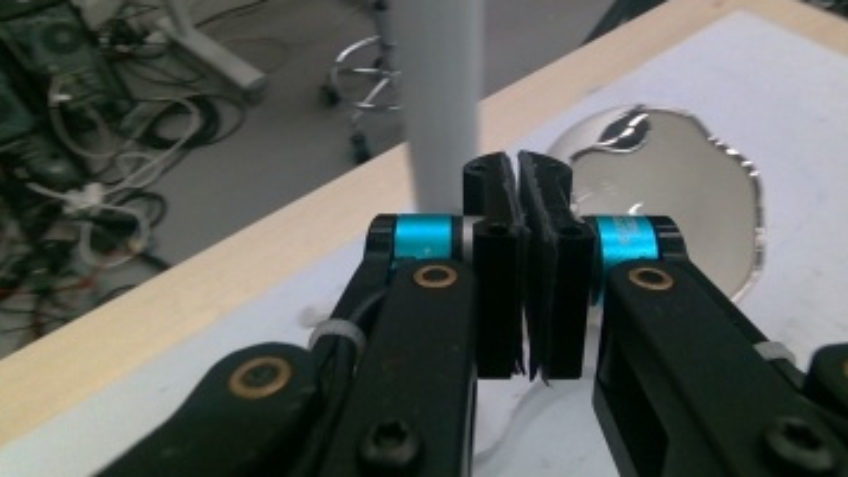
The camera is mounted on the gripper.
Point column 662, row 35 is 0 mm above the table.
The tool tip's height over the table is 219 mm.
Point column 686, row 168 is 81 mm above the table.
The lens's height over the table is 306 mm.
